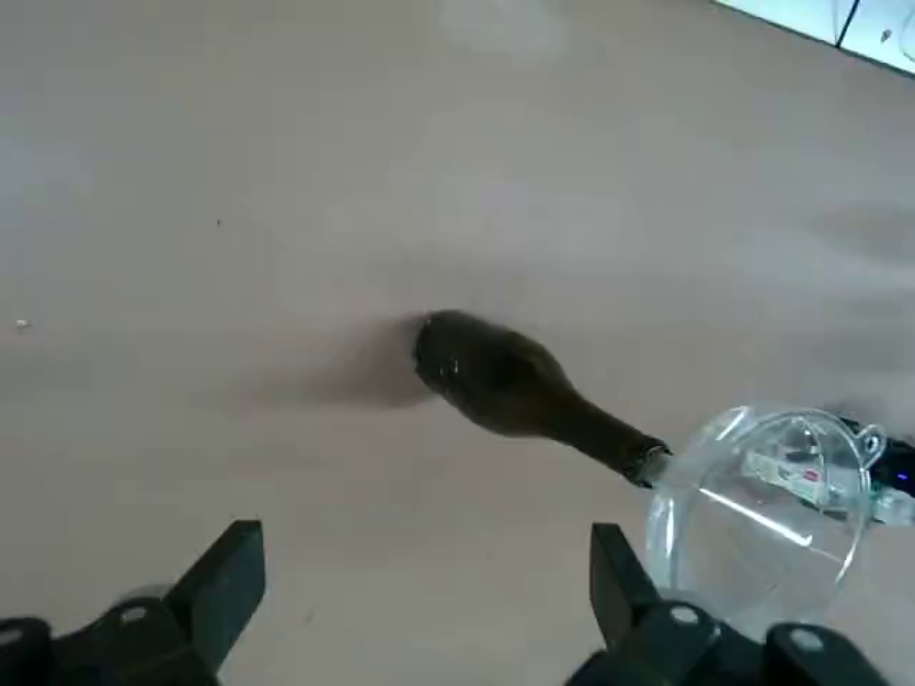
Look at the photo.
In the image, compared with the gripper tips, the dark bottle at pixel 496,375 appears higher.
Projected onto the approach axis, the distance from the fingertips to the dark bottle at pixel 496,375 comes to 11 inches.
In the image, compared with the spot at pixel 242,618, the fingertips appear higher.
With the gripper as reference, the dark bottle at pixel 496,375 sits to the right.
